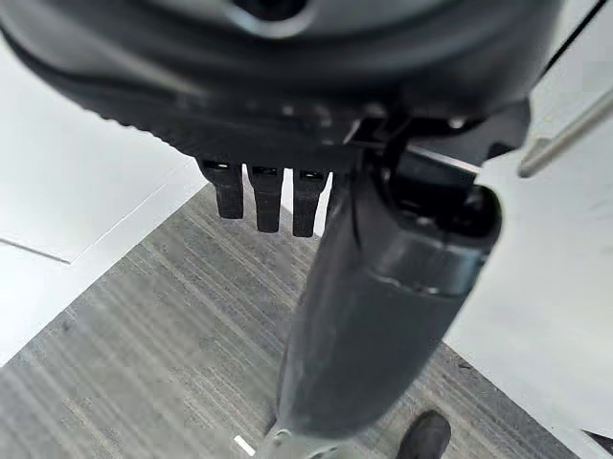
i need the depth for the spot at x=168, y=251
about 660 mm
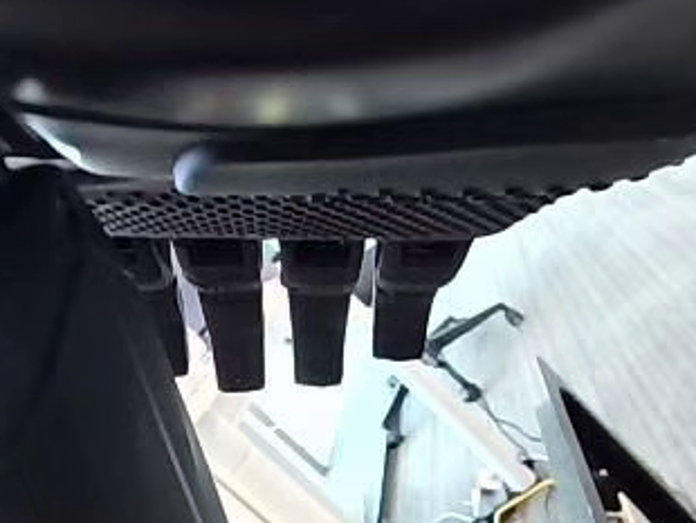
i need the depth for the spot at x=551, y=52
about 55 mm
